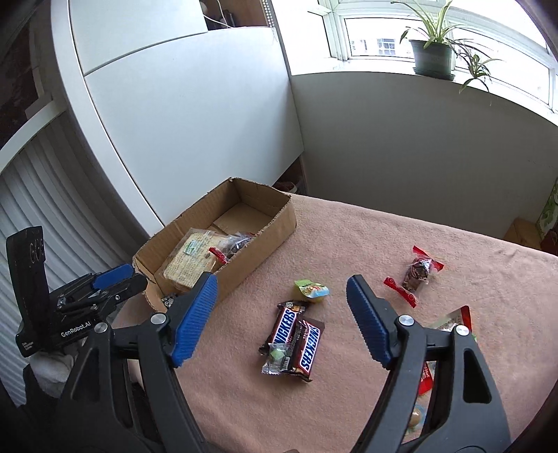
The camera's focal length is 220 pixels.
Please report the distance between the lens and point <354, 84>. about 0.564 m
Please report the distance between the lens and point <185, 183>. about 0.430 m
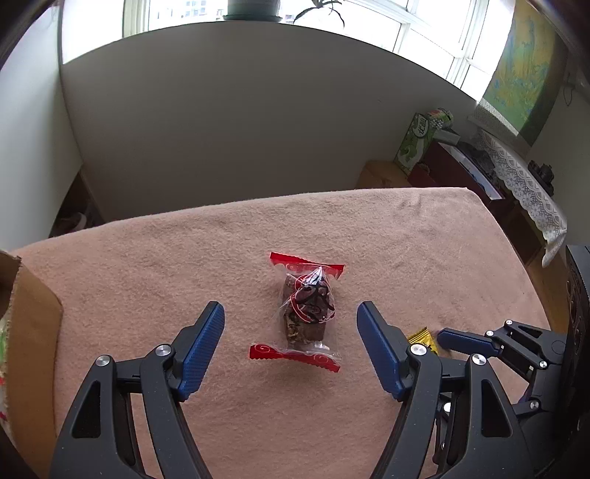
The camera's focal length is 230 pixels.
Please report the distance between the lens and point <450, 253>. about 0.218 m
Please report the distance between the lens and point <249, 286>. about 0.162 m
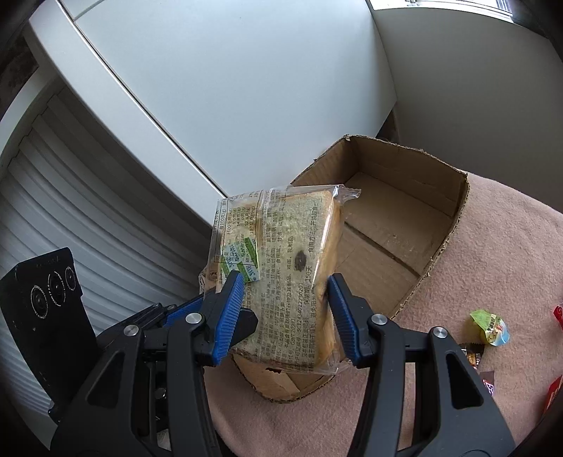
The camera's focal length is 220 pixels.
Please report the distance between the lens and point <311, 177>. about 0.250 m
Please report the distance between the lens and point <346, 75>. about 0.355 m
